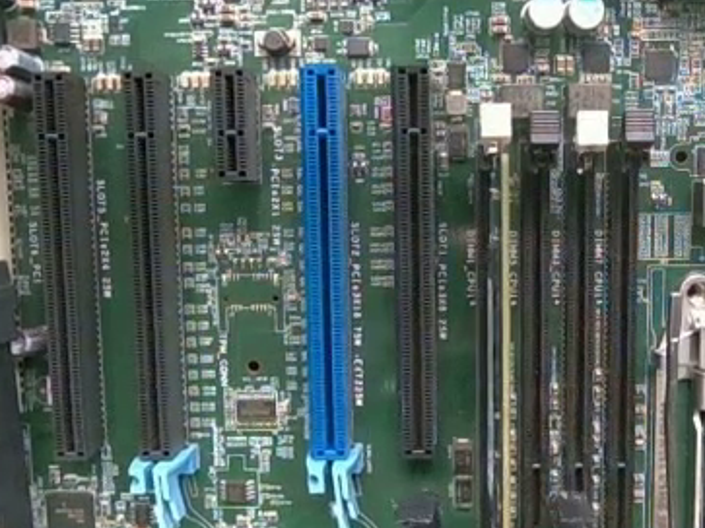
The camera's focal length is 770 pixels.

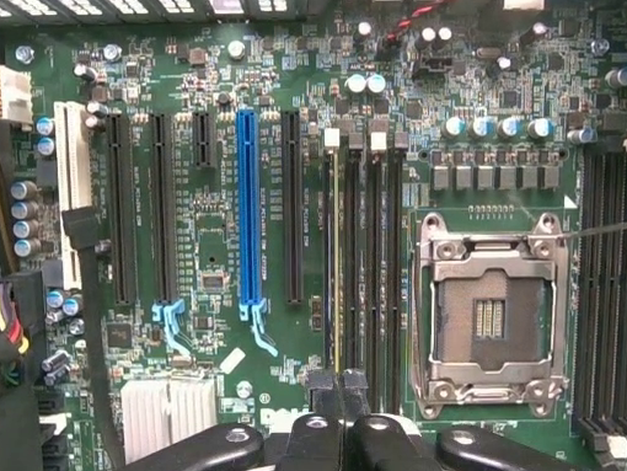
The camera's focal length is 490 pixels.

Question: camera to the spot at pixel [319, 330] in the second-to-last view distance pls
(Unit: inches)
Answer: About 7.0 inches from the camera.

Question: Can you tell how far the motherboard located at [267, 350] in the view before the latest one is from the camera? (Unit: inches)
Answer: About 7.5 inches from the camera.

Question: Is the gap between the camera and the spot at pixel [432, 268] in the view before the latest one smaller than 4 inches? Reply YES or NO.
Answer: NO

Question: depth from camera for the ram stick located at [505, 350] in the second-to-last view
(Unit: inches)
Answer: 7.0 inches, roughly.

